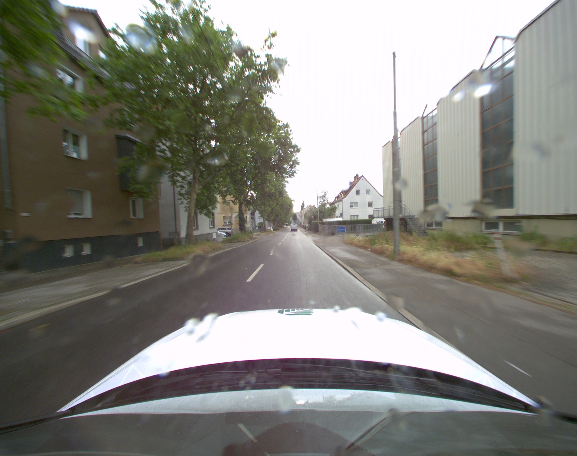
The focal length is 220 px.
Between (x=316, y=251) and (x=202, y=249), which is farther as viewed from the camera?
(x=316, y=251)

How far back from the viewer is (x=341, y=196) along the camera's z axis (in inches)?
2065

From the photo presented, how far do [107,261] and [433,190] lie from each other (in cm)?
2369

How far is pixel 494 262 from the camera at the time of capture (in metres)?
5.51

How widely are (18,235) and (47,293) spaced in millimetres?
6745

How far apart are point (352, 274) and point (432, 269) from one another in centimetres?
234

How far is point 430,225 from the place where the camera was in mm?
18839

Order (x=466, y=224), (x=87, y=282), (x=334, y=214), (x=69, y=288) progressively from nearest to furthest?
(x=69, y=288)
(x=87, y=282)
(x=466, y=224)
(x=334, y=214)

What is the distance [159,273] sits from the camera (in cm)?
750

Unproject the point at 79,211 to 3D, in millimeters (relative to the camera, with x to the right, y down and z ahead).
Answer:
(-11785, -827, 11930)

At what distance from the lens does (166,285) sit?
6075 mm

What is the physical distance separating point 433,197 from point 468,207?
376 centimetres

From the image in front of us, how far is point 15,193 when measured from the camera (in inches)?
354

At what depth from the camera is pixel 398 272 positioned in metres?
6.51

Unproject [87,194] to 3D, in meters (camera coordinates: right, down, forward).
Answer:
(-11.62, -1.81, 12.22)

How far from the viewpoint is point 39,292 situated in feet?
18.6

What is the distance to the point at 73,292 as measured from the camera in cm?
535

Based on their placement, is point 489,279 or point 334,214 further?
point 334,214

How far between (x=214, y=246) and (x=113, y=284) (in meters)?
8.07

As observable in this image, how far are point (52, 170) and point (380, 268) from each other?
1531 centimetres

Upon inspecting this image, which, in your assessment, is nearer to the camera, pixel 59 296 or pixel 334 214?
pixel 59 296

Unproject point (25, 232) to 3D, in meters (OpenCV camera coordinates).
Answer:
(-11.38, 0.22, 9.20)

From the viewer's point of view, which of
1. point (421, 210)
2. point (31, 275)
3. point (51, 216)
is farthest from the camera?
point (421, 210)
